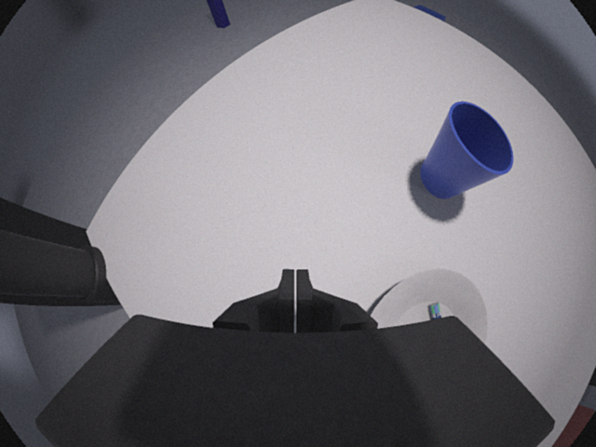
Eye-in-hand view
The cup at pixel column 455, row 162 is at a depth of 14.8 centimeters.
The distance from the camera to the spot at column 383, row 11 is 33.9 centimeters.
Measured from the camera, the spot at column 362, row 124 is 24.8 centimeters away.
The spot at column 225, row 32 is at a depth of 171.7 centimeters.
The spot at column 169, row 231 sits 23.6 centimeters from the camera.
